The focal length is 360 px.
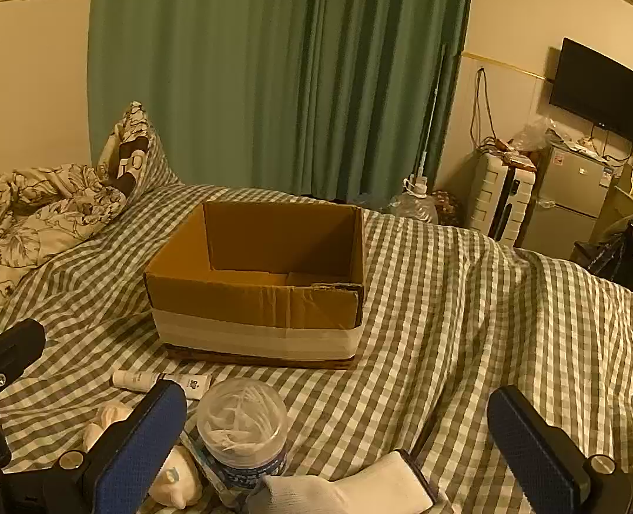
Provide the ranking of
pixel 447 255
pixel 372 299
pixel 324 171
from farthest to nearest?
pixel 324 171, pixel 447 255, pixel 372 299

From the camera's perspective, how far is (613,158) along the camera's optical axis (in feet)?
5.319

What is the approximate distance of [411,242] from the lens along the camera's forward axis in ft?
1.937

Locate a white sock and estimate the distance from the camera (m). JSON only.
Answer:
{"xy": [334, 512], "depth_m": 0.193}

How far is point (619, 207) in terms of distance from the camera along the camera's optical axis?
1541mm

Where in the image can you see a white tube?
[149,381]

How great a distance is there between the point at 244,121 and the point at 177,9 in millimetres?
675

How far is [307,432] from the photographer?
298 millimetres

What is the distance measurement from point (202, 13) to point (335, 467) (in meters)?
1.367

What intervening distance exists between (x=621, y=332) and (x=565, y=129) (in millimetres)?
1887

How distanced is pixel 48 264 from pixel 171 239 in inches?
9.75

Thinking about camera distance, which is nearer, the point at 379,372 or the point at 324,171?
the point at 379,372

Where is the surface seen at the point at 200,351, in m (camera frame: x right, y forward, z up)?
(-0.128, 0.374, -0.102)

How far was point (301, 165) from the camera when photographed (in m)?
2.356

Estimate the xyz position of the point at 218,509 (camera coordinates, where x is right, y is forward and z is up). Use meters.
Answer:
(-0.082, 0.229, -0.198)

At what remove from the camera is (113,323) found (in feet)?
1.297

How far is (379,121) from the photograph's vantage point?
2.126 meters

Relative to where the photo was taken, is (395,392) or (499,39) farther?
(499,39)

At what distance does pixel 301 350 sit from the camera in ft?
1.169
